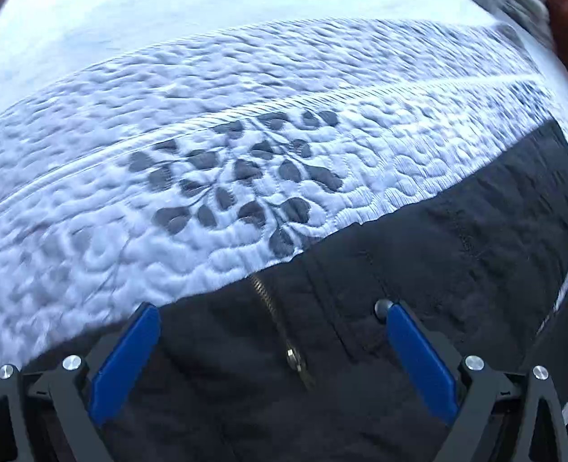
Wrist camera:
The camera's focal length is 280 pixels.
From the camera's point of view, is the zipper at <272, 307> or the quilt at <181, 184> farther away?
The quilt.

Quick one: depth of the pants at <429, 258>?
~21.1 cm.

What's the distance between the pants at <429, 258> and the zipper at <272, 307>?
~13.8 cm.

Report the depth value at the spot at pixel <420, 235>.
~21.8 cm.

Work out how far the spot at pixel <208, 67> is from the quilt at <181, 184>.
~14.4 cm.

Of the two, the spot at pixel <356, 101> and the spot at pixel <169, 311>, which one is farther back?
The spot at pixel <356, 101>.

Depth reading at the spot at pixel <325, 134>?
~24.8 cm.

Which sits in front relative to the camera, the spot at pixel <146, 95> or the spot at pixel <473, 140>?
The spot at pixel <146, 95>.

